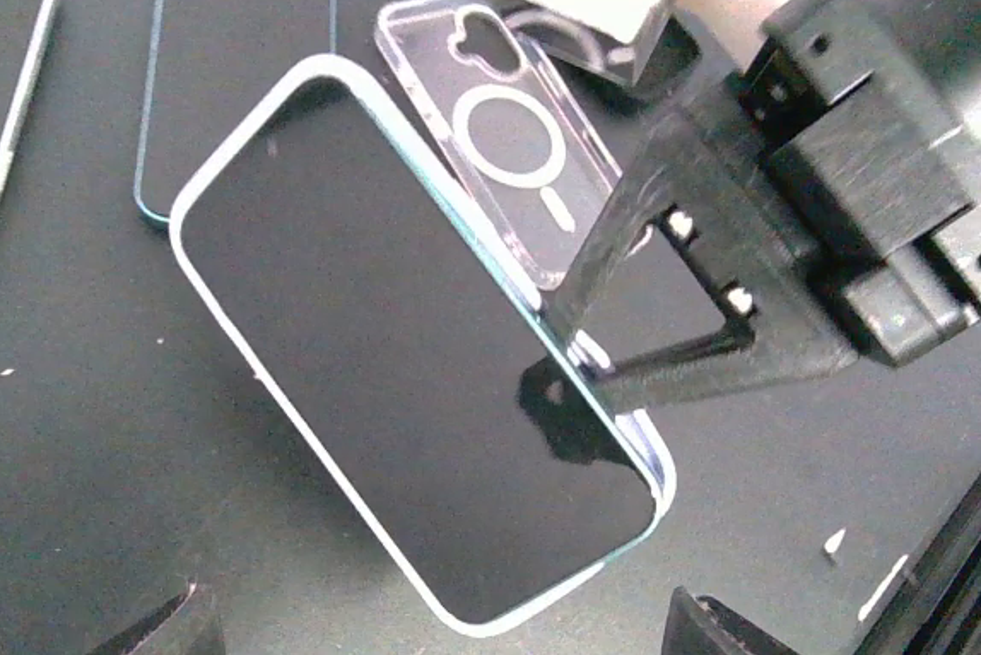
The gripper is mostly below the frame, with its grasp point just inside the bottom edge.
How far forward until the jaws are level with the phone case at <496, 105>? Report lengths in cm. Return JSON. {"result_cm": 27.5}
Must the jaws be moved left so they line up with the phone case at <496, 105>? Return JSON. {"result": false}
